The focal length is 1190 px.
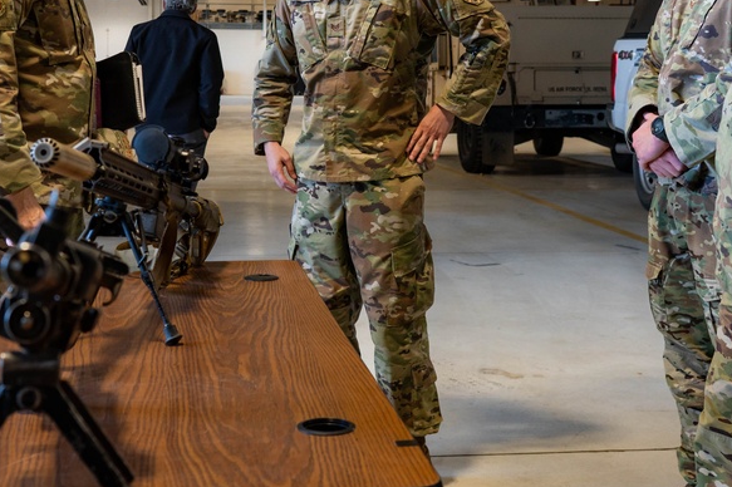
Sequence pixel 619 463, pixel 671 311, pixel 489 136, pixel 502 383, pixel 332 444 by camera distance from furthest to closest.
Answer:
pixel 489 136
pixel 502 383
pixel 619 463
pixel 671 311
pixel 332 444

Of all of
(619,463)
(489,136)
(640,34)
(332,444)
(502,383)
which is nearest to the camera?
(332,444)

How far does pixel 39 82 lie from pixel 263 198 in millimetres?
7939

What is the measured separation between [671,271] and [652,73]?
553 millimetres

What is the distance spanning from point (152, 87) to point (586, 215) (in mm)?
3853

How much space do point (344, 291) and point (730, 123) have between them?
5.28 feet

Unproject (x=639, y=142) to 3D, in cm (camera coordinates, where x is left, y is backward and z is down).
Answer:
(-67, -290, -25)

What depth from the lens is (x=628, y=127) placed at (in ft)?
10.9

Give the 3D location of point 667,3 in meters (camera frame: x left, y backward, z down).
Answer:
(-0.84, -3.25, -0.67)

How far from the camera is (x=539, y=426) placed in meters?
4.30

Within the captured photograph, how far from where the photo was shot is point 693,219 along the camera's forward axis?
3.05m

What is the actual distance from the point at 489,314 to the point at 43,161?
4472 mm

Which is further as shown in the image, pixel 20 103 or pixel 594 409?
pixel 594 409

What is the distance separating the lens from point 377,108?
3.53m

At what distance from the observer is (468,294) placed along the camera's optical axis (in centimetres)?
650

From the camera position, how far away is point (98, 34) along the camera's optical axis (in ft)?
139

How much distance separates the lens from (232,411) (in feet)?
6.03

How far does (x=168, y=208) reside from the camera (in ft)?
8.71

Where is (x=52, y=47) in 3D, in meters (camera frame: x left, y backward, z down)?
(0.76, -2.91, -0.48)

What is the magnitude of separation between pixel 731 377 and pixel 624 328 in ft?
11.1

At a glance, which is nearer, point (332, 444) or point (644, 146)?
point (332, 444)

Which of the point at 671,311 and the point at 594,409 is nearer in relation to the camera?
the point at 671,311

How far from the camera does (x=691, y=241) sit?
3.07 meters
